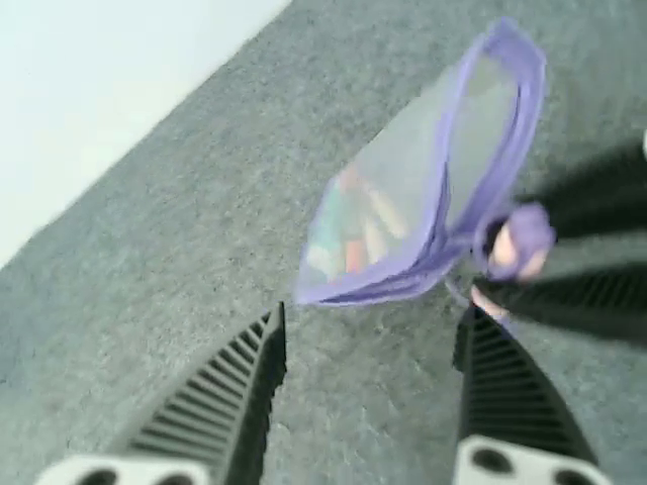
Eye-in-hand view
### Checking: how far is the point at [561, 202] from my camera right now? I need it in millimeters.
155 mm.

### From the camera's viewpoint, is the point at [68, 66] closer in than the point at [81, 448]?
No.

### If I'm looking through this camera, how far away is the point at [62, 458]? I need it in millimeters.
377 mm.

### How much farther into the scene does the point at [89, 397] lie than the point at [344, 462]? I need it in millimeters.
86 mm.

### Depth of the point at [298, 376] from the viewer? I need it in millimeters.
343 mm.

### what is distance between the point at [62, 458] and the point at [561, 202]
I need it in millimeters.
417 mm.

